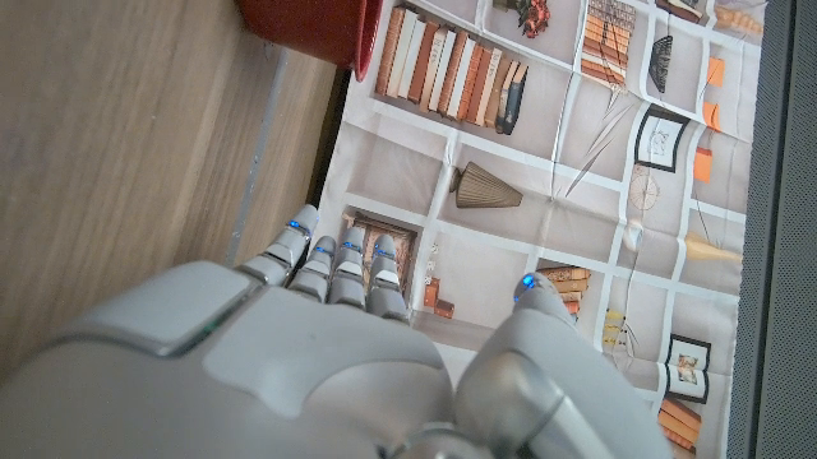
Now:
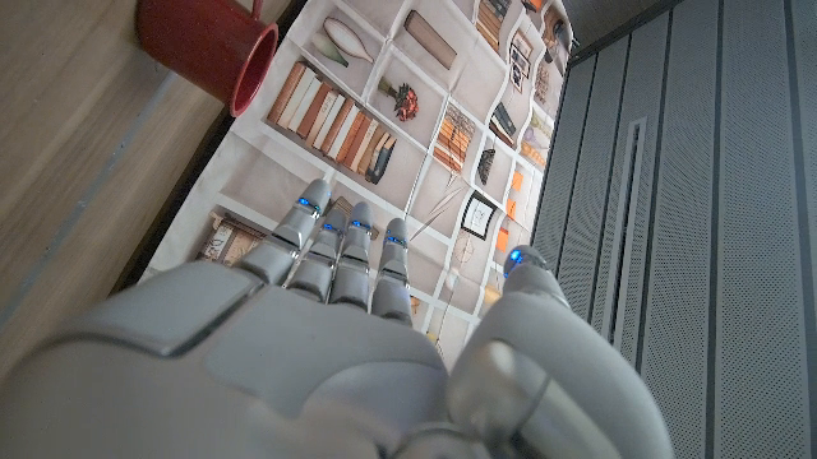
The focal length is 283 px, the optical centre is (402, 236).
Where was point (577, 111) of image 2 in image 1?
out of view
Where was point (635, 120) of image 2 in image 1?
out of view
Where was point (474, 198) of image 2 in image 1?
[650, 115]
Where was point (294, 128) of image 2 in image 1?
[404, 93]
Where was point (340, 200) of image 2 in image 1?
[469, 167]
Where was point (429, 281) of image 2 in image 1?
[600, 243]
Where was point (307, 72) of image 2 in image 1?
[406, 16]
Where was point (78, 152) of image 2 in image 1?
[217, 179]
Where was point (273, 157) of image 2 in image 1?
[390, 135]
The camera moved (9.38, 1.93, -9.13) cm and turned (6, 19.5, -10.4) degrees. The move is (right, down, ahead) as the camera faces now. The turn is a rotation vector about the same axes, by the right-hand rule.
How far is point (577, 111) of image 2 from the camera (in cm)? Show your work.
Same point in image 1: out of view, so can't triangulate
Depth ≈ 191.1 cm
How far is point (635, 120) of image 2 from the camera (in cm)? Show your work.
Same point in image 1: out of view, so can't triangulate
Depth ≈ 156.1 cm
